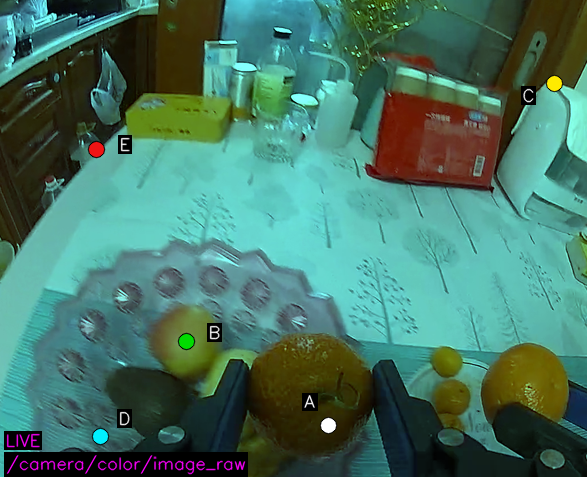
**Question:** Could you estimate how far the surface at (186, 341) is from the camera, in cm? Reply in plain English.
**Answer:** The surface at (186, 341) appears at a camera distance of 26.0 cm.

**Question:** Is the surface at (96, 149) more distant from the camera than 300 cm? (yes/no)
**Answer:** No

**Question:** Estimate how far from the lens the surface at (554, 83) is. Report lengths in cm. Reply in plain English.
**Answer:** In camera coordinates, the surface at (554, 83) has a depth of 50.6 cm.

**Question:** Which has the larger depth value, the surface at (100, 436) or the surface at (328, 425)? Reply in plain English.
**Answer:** Given the surface at (100, 436) and the surface at (328, 425), the farther one from the lens is the surface at (100, 436).

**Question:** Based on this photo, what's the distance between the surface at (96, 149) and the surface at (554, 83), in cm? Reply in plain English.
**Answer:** Measured point to point, the surface at (96, 149) and the surface at (554, 83) are 177.9 cm apart.

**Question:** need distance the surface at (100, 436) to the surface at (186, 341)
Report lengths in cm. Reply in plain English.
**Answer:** The real-world distance between the surface at (100, 436) and the surface at (186, 341) is approximately 11.3 cm.

